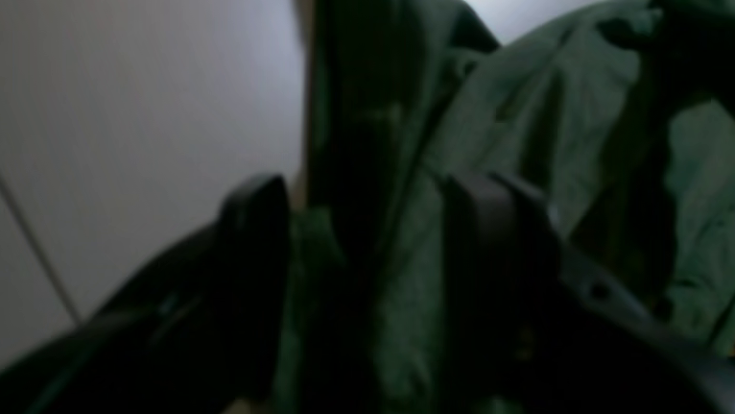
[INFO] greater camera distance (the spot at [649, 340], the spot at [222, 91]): the spot at [222, 91]
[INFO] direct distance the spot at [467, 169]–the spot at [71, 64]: 11.9 cm
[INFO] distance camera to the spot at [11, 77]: 12.4 cm
